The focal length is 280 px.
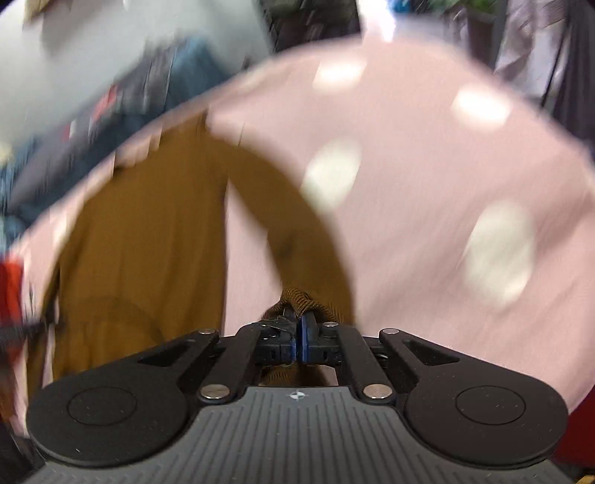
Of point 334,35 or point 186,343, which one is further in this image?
point 334,35

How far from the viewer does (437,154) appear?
0.226m

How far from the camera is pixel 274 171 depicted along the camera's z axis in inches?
11.41

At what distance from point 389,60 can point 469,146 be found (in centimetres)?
18.8

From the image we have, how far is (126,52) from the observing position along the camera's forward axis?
101.4 centimetres

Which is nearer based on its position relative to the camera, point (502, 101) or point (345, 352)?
point (345, 352)

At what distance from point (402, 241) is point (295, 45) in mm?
904

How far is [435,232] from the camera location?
0.661ft

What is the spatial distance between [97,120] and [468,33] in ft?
7.987

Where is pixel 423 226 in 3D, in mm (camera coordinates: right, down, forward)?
(98, -14, 207)

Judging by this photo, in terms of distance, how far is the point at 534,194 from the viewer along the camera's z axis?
0.173m

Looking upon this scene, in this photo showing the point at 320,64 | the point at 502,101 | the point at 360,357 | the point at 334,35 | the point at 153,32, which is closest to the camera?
the point at 360,357

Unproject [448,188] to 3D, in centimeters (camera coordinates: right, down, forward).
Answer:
(12.6, -4.7, 21.1)

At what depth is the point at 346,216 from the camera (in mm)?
241

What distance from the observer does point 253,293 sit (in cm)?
23.3

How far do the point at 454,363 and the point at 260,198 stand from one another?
0.799ft

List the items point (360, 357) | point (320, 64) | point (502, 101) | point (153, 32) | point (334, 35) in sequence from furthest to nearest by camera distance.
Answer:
point (153, 32)
point (334, 35)
point (320, 64)
point (502, 101)
point (360, 357)

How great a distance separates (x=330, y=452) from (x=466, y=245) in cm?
19.7

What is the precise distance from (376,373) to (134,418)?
0.189ft

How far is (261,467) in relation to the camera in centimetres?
3.5

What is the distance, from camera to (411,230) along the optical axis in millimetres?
210

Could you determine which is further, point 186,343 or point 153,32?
point 153,32

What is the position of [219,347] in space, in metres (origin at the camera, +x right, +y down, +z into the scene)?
(-0.026, 0.033, 0.080)
